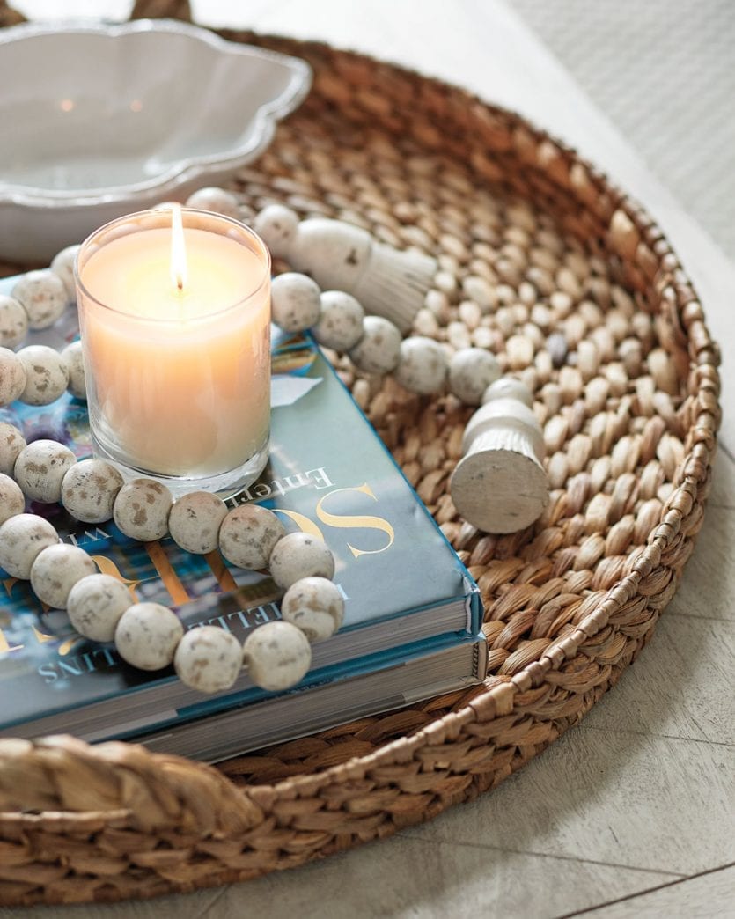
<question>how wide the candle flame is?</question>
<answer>0.6 cm.</answer>
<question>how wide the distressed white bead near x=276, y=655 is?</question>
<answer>2.6 cm.</answer>
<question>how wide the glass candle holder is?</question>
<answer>7.4 cm.</answer>
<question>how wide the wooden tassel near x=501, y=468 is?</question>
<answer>3.7 cm.</answer>
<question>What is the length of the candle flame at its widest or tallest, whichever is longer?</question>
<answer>3.4 cm.</answer>
